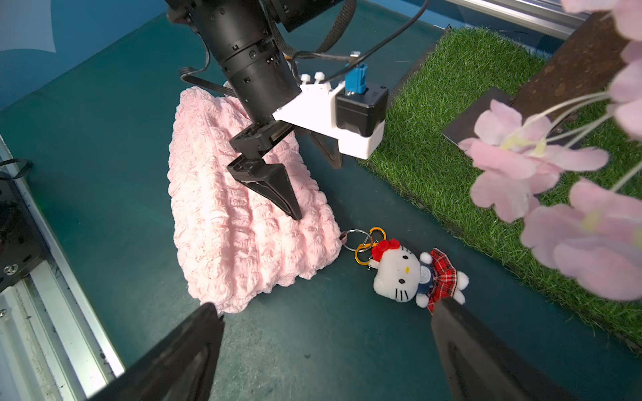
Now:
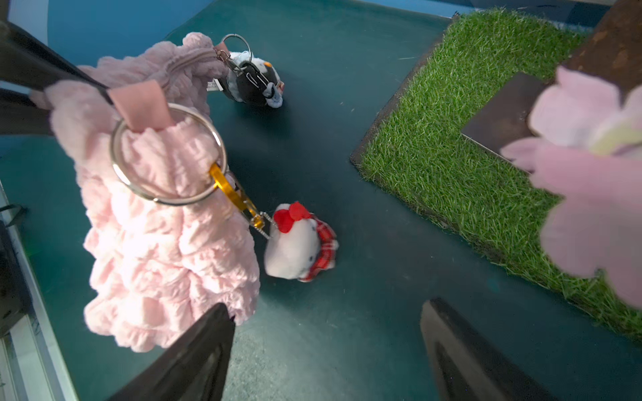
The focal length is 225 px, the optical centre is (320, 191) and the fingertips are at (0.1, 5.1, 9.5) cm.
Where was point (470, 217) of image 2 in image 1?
[441, 201]
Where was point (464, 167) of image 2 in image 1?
[441, 161]
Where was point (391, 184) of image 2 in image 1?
[381, 170]
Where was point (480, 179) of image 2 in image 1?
[453, 172]
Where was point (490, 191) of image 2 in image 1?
[459, 182]
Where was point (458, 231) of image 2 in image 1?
[431, 211]
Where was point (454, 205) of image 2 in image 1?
[430, 190]
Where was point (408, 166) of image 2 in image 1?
[396, 156]
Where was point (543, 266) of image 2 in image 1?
[491, 241]
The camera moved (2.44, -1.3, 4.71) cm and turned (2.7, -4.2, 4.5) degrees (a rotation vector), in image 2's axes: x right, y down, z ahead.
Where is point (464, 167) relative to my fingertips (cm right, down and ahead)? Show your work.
Same point in image 1: (441, 161)
Lens distortion: small
Without the rotation = (441, 161) rotated by (-2.7, 4.2, -4.5) degrees = (460, 160)
Shift in y = 160 - 167 = -7 px, too small to triangulate
Estimated depth ≈ 26.5 cm
Right of the camera = (x - centre x) · depth / focal length = (464 - 320) · 26.5 / 225 = 17.0 cm
Down from the camera = (y - centre y) · depth / focal length = (167 - 191) · 26.5 / 225 = -2.8 cm
From the fingertips = (right, down, depth) - fingertips = (17.0, -2.8, 26.5) - (0.1, 5.1, 9.5) = (16.9, -7.9, 17.0) cm
Would closing now pinch that exact spot? no
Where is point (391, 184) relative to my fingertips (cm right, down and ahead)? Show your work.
Same point in image 1: (381, 170)
Lens distortion: small
Without the rotation = (381, 170) rotated by (-2.7, 4.2, -4.5) degrees = (397, 175)
Shift in y = 175 - 184 = -9 px, too small to triangulate
Estimated depth ≈ 27.7 cm
Right of the camera = (x - centre x) · depth / focal length = (391 - 320) · 27.7 / 225 = 8.7 cm
Down from the camera = (y - centre y) · depth / focal length = (184 - 191) · 27.7 / 225 = -0.9 cm
From the fingertips = (right, down, depth) - fingertips = (8.7, -0.9, 27.7) - (0.1, 5.1, 9.5) = (8.6, -6.0, 18.2) cm
Would closing now pinch that exact spot? no
